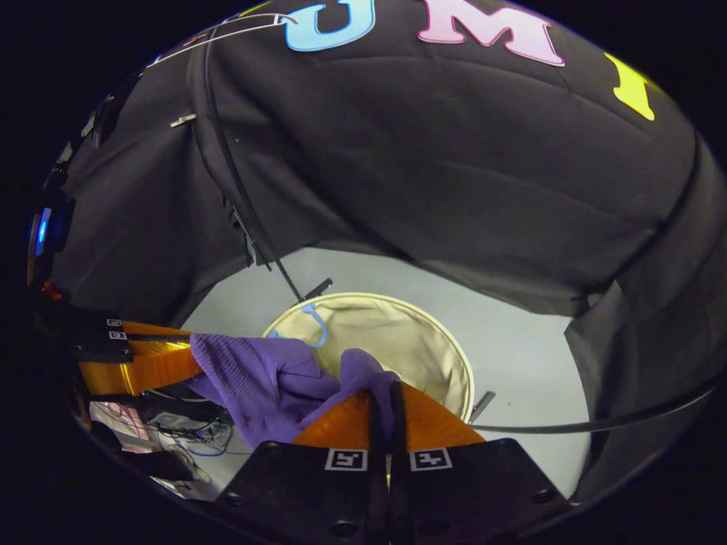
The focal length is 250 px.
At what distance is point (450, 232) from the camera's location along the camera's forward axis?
748mm

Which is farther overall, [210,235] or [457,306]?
[210,235]

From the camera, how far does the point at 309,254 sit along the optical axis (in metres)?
1.147

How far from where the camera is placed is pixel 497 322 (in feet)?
2.419

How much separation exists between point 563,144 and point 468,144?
0.262 meters

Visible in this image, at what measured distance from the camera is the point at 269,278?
1110mm

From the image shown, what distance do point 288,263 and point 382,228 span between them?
0.534m

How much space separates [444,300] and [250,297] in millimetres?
861

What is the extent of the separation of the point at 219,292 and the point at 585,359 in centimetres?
168.5

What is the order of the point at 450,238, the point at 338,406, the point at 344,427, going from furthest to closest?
the point at 450,238, the point at 338,406, the point at 344,427

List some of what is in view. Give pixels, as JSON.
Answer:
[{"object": "hamper", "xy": [429, 332]}]

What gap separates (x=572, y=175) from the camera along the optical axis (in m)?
0.411

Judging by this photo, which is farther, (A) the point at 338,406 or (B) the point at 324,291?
(B) the point at 324,291

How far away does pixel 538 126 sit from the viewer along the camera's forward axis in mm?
366

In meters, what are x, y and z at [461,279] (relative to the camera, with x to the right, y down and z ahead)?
(0.361, 0.029, 0.843)

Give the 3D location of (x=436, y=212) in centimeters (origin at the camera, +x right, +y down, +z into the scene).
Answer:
(22.5, -21.5, 71.3)

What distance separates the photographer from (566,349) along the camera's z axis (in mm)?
599

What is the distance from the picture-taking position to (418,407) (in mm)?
106
